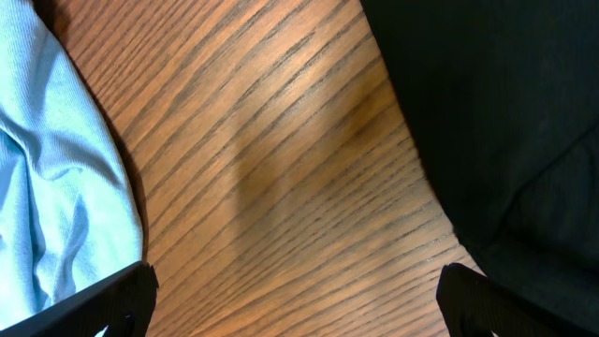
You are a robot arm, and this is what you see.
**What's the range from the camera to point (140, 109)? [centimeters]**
15.7

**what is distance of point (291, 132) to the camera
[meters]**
0.150

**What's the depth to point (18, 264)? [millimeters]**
195

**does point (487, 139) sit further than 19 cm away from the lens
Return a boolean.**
False

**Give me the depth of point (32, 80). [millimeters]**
158

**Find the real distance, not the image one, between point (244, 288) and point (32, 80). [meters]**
0.162

